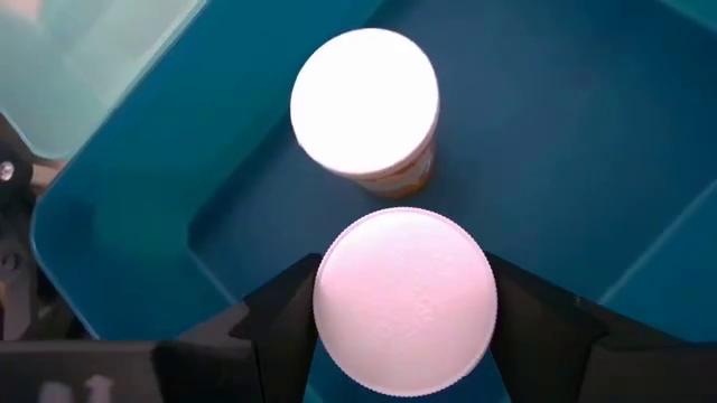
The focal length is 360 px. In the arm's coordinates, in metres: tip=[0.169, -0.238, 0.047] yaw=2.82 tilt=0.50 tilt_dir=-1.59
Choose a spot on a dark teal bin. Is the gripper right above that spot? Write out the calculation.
Dark teal bin: pixel (583, 146)
Going straight down, the gripper lands at: (395, 268)
Gap right in the picture ≈ 0.080 m
Gap up in the picture ≈ 0.051 m
Picture right, in the arm's axes = (cos(yaw), sin(yaw)) = (cos(2.82), sin(2.82)) = (-0.949, 0.316)
Picture up, in the arm's axes = (-sin(yaw), cos(yaw)) = (-0.316, -0.949)
Move = gap right · picture right + gap up · picture up = 0.080 · (-0.949, 0.316) + 0.051 · (-0.316, -0.949) = (-0.092, -0.023) m
Goal = tip + move = (0.169, -0.238) + (-0.092, -0.023) = (0.077, -0.261) m
Length of the move = √((-0.092)² + (-0.023)²) = 0.095 m
Lined up (within 0.02 m)? 0.095 ≥ 0.02, so no
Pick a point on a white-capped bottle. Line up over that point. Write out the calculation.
White-capped bottle: pixel (404, 301)
Going straight down, the gripper lands at: (395, 268)
Gap right in the picture ≈ 0.003 m
Gap up in the picture ≈ -0.007 m
Picture right, in the arm's axes = (cos(yaw), sin(yaw)) = (cos(2.82), sin(2.82)) = (-0.949, 0.316)
Picture up, in the arm's axes = (-sin(yaw), cos(yaw)) = (-0.316, -0.949)
Move = gap right · picture right + gap up · picture up = 0.003 · (-0.949, 0.316) + (-0.007) · (-0.316, -0.949) = (-0.001, 0.008) m
Goal = tip + move = (0.169, -0.238) + (-0.001, 0.008) = (0.168, -0.230) m
Length of the move = √((-0.001)² + 0.008²) = 0.008 m
Lined up before moving (within 0.02 m)? 0.008 < 0.02, so yes
